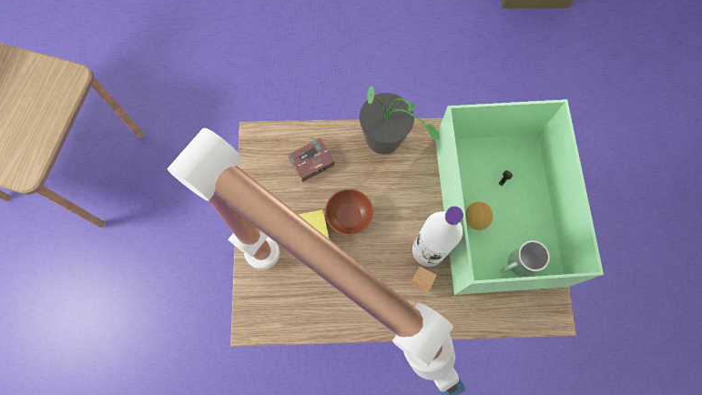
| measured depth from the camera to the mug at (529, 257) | 1.19 metres |
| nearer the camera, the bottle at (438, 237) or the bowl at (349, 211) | the bottle |
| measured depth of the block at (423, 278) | 1.13 metres |
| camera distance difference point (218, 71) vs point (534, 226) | 0.97 metres |
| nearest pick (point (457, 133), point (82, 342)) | point (457, 133) |
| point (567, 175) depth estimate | 1.13 metres |
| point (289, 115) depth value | 2.12 metres |
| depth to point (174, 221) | 1.99 metres |
